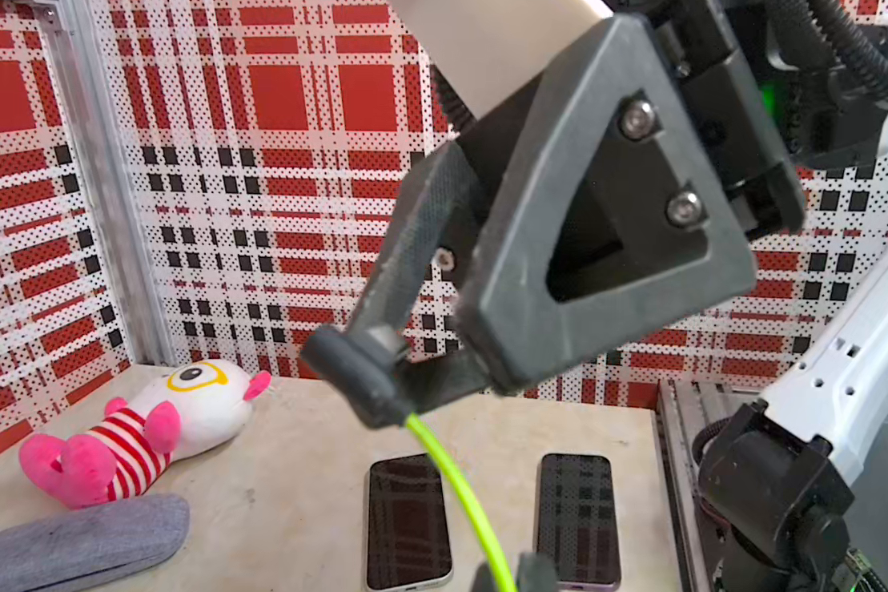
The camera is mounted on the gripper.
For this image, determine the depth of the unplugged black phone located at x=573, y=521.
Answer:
49.2 centimeters
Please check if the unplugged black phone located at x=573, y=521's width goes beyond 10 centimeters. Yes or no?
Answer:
no
